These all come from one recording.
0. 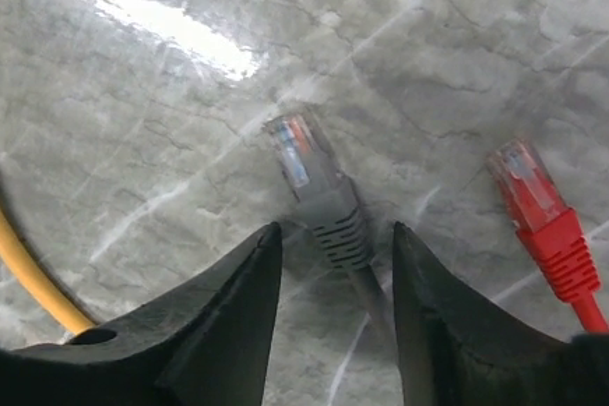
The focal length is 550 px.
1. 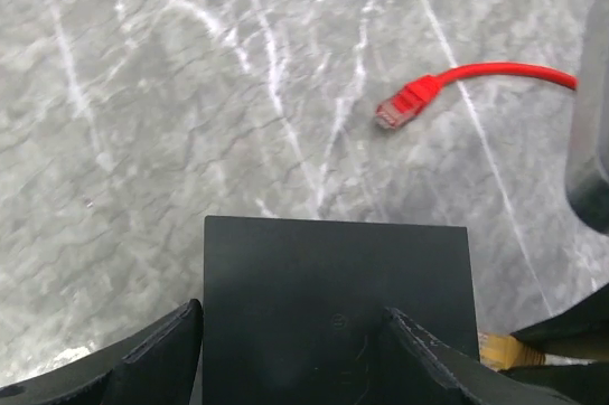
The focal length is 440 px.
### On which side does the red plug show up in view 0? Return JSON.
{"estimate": "right"}

